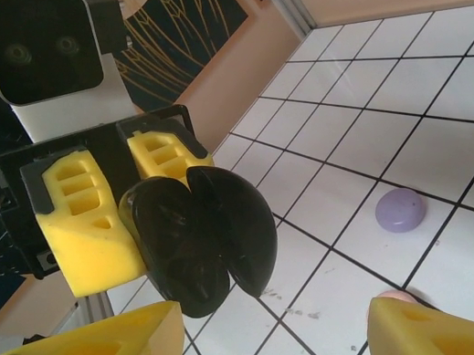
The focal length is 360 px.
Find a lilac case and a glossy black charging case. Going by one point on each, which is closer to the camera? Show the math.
Lilac case: at (400, 210), depth ≈ 36.4 cm
Glossy black charging case: at (204, 236), depth ≈ 11.0 cm
Depths: 11.0 < 36.4
Answer: glossy black charging case
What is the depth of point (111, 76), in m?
0.17
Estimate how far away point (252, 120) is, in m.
0.73
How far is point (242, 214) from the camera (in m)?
0.11
